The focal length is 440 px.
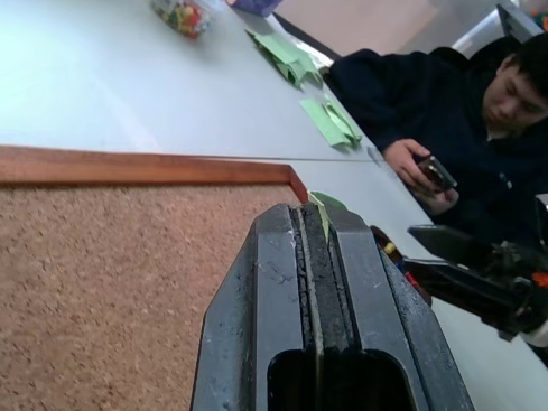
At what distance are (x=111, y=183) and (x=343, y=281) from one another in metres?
0.160

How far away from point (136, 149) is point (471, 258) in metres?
0.276

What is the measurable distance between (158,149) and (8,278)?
0.472 ft

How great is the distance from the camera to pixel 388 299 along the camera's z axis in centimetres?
6.7

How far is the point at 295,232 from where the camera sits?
3.10 inches

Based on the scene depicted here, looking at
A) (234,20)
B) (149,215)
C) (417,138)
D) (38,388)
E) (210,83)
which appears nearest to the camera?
(38,388)

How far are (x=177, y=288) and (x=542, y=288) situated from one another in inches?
10.64

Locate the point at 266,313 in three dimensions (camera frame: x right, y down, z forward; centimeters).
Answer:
(-0.1, 1.5, 6.4)

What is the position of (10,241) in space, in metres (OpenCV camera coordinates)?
(-0.091, 0.013, 0.150)

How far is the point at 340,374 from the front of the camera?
6.2cm

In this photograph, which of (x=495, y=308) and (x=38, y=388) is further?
(x=495, y=308)

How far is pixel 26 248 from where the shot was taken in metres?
0.153

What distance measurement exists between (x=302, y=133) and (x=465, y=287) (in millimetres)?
254

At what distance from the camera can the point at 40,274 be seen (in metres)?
0.151

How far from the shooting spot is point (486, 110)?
100.3 centimetres

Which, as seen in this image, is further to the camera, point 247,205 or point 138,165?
point 247,205

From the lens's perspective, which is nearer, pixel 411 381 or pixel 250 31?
pixel 411 381

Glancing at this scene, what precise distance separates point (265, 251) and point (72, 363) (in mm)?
103

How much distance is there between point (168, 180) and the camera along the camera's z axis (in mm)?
234

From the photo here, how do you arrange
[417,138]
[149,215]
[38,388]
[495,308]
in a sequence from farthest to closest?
[417,138]
[495,308]
[149,215]
[38,388]

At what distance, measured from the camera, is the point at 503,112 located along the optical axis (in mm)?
980

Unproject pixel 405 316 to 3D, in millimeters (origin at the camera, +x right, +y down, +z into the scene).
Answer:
(19, 16, 66)

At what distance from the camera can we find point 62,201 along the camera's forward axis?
0.579ft
